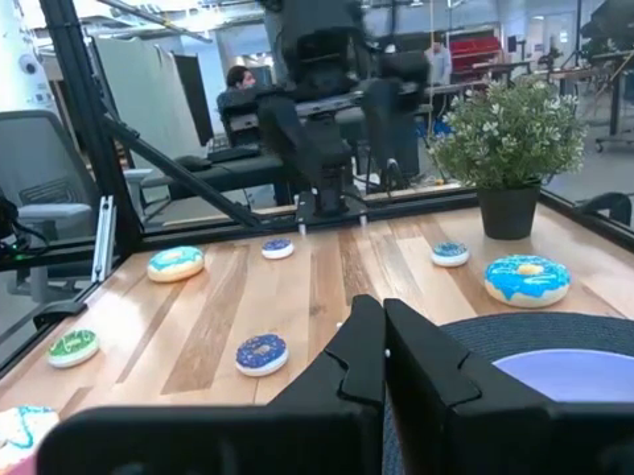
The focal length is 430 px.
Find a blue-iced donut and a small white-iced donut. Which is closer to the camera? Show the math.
Blue-iced donut: at (528, 281), depth ≈ 42.8 cm
Small white-iced donut: at (176, 264), depth ≈ 61.0 cm
Comparison: 42.8 < 61.0
Closer: blue-iced donut
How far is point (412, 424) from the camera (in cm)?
7.8
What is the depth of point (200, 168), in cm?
108.4
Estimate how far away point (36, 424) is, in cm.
31.7
